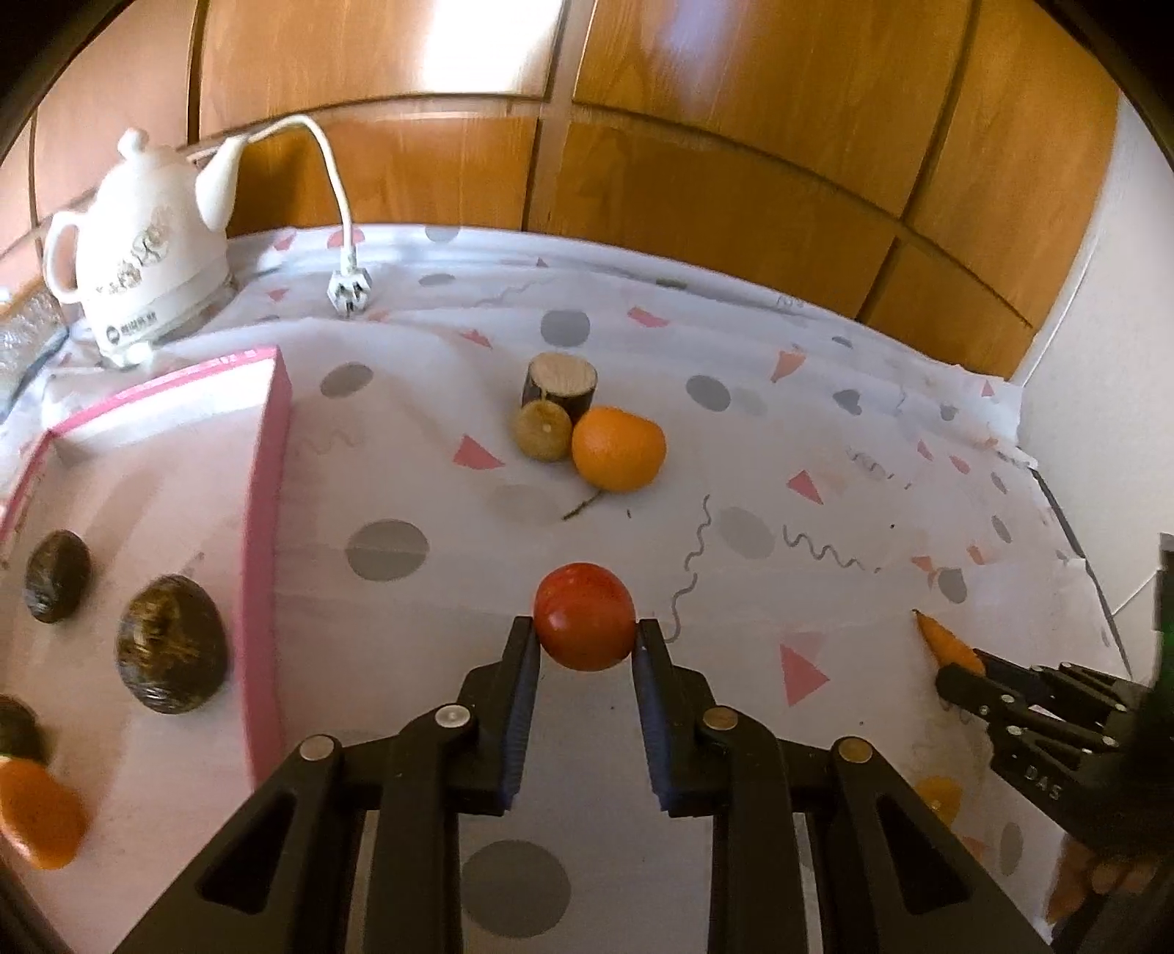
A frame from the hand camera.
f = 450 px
Looking through the camera, the orange located at (617, 448) is about 7.2 inches away.
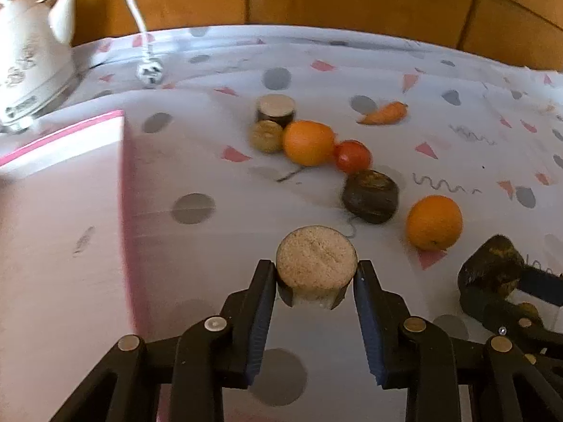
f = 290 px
Looking through the camera, the dark round fruit located at (369, 192) is about 7.8 inches away.
